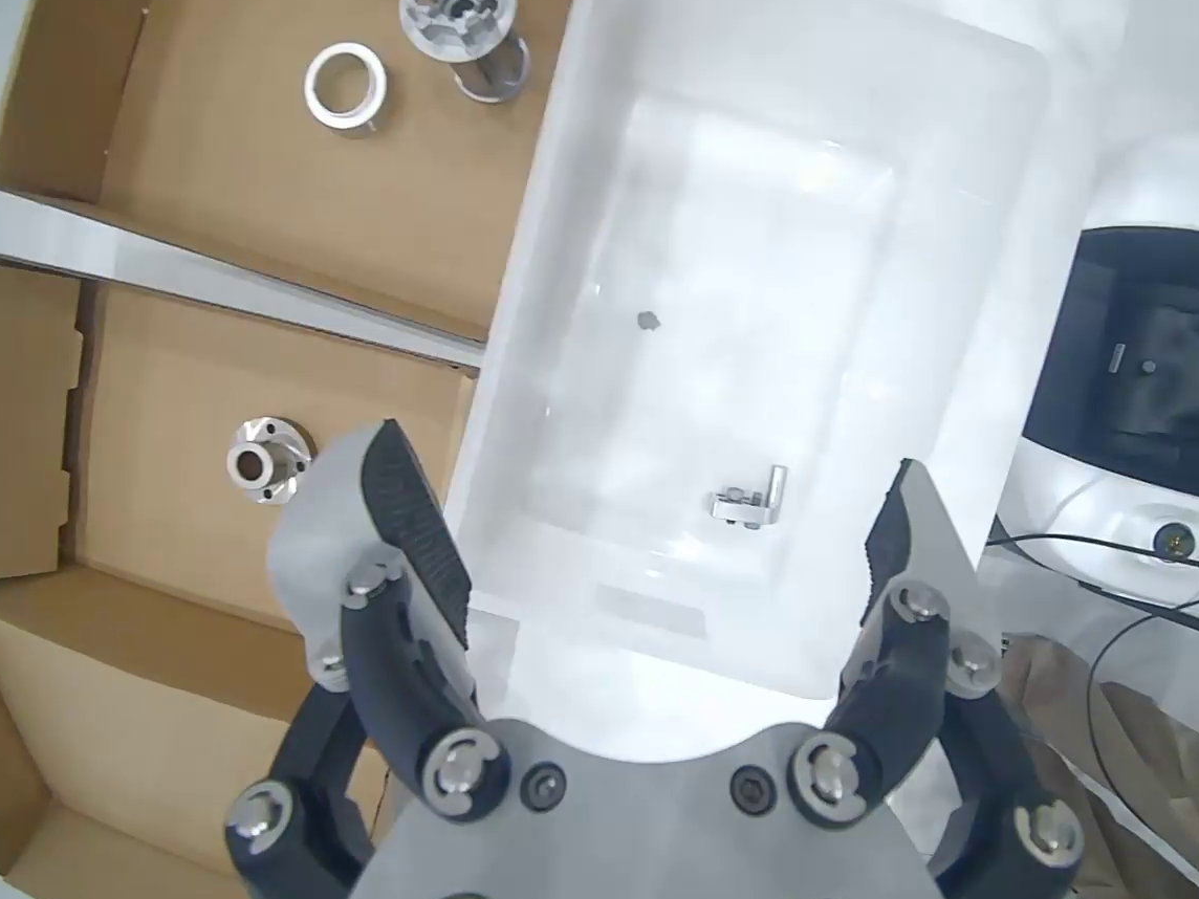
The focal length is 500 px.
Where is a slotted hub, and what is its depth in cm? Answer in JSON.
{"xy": [462, 2], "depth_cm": 23.7}
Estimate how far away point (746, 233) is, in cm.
29.3
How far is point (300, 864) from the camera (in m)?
0.063
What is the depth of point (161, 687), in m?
0.292
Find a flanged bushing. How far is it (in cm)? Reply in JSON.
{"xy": [263, 461], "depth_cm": 31.3}
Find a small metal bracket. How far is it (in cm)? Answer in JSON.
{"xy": [750, 500], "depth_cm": 31.5}
